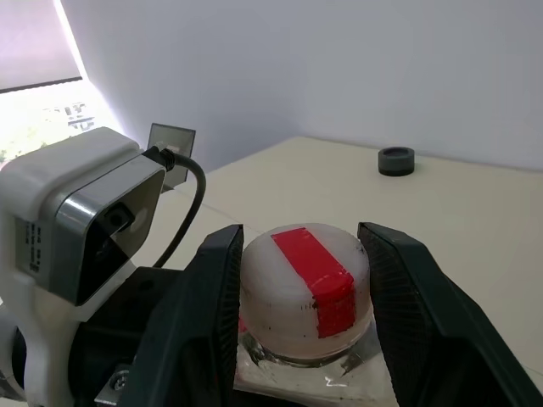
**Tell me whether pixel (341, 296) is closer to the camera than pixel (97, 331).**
Yes.

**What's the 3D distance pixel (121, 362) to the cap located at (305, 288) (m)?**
0.07

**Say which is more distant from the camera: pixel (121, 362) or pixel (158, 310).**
pixel (121, 362)

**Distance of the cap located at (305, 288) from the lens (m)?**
0.08

